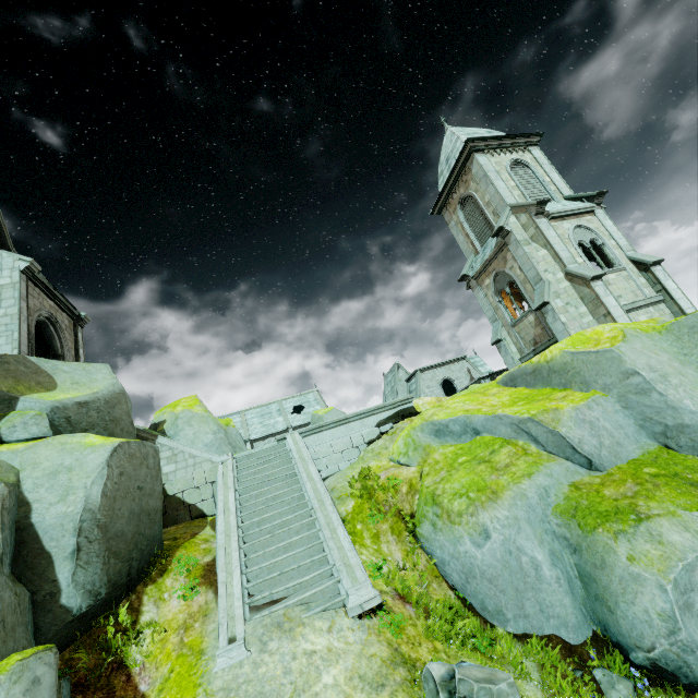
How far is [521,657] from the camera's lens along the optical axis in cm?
655

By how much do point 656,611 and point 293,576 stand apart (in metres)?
6.93

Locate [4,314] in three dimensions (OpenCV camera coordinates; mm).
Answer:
(-12355, -1234, 12531)

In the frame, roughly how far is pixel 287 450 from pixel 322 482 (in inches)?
94.3

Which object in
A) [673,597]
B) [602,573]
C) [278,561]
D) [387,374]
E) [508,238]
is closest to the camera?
[673,597]

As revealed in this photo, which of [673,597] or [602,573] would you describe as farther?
[602,573]

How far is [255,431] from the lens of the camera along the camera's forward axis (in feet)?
162

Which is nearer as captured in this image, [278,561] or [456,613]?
[456,613]

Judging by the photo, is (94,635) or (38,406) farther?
(38,406)

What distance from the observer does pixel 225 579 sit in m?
7.95

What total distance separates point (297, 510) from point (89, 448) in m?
5.44

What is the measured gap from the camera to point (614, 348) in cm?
988

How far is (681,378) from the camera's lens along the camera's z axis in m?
8.95

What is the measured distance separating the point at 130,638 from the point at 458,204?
25.3 meters

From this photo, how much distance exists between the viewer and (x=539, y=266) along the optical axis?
59.2ft

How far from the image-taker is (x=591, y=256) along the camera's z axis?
70.3 ft

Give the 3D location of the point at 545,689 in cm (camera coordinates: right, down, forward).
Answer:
(351, 608, 622)

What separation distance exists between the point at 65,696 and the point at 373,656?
5.01m

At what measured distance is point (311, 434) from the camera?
14.1 metres

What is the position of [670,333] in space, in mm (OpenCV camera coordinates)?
(9110, -449, 9898)

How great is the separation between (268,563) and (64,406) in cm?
695

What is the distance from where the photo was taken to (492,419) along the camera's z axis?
10.7 m

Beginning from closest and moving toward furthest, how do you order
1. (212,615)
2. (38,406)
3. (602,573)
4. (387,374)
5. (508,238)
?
1. (602,573)
2. (212,615)
3. (38,406)
4. (508,238)
5. (387,374)
